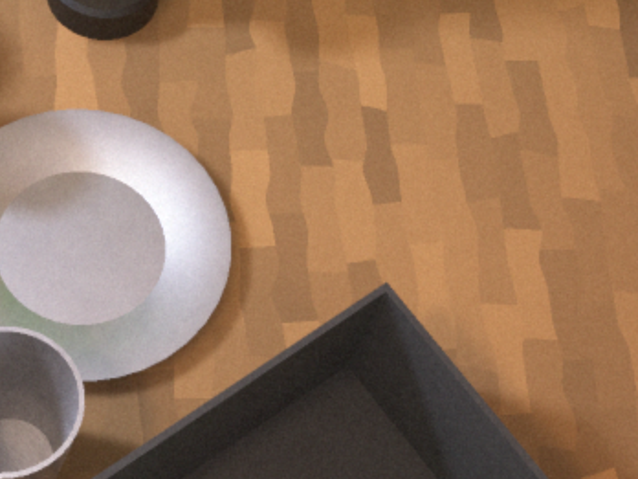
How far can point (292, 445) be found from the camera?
0.905 m

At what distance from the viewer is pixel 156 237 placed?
3.120ft

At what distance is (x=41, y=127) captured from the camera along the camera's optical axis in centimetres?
96.2

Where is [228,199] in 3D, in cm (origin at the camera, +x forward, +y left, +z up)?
(97.7, 6.1, 2.7)

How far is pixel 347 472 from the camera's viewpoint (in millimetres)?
903

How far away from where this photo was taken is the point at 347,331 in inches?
33.48

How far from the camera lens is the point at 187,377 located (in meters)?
0.916

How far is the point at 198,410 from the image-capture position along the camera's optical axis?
2.562ft

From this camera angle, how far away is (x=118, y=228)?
94.9 centimetres

